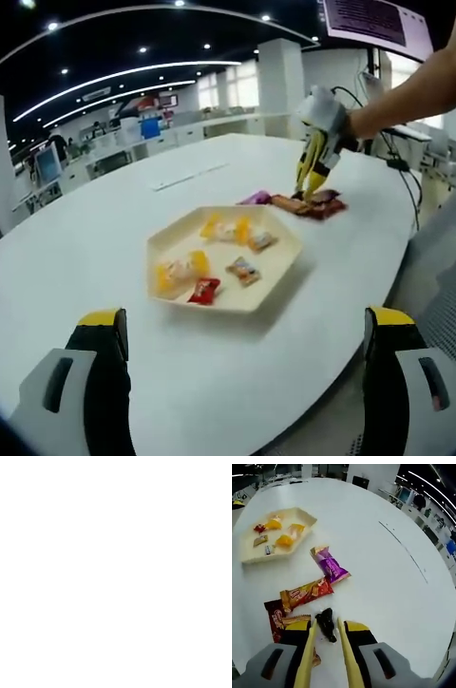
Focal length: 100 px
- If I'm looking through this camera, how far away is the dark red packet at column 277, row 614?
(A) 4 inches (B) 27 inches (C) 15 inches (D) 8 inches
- (A)
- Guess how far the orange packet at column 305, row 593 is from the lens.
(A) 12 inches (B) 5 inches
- (B)
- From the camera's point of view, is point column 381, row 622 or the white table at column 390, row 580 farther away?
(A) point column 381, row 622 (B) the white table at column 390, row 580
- (B)
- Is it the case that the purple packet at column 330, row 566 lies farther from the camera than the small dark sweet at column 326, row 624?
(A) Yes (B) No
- (A)
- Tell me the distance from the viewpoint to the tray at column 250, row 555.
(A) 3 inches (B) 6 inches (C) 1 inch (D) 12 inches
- (B)
